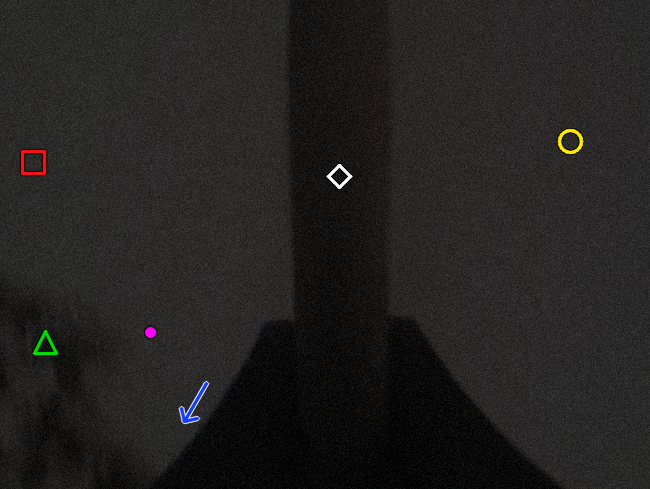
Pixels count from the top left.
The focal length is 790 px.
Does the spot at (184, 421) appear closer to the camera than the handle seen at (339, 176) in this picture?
no
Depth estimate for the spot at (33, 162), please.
~0.245 m
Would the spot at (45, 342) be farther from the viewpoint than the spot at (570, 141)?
no
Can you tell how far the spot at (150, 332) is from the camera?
~0.261 m
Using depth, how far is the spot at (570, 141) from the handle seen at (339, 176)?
~0.288 m
